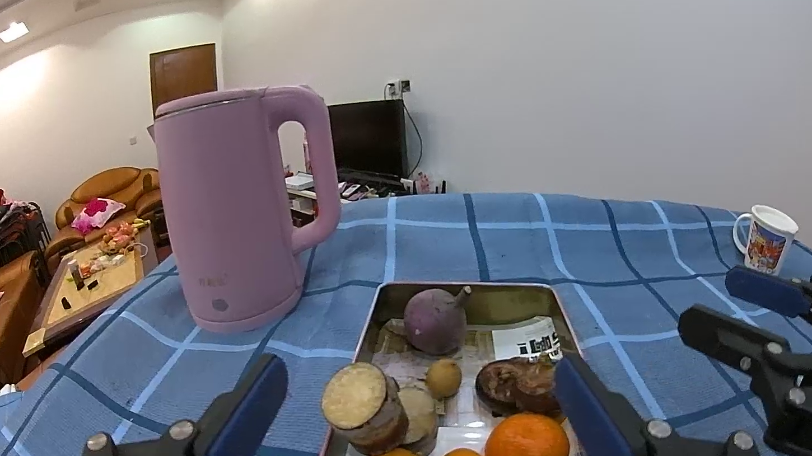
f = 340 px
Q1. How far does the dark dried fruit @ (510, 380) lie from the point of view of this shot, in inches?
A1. 8.1 inches

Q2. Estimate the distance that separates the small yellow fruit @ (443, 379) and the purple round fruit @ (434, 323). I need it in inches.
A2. 1.8 inches

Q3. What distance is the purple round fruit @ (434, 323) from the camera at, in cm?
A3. 25.1 centimetres

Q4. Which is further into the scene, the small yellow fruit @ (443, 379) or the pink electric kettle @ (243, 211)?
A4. the pink electric kettle

